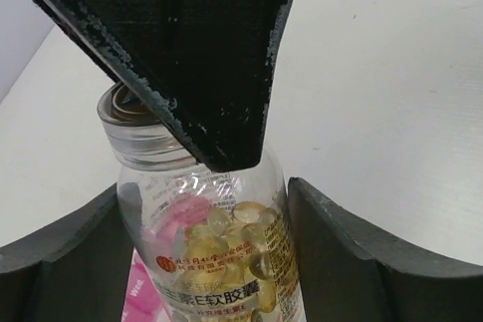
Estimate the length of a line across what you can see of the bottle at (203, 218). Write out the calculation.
Real span ≈ 4.8 cm
Opposite edges: (131, 235), (285, 200)
Span in the image = √((285 - 131)² + (235 - 200)²) = 158 px
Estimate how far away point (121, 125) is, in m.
0.09
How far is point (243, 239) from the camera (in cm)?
10.9
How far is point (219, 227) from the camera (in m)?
0.11
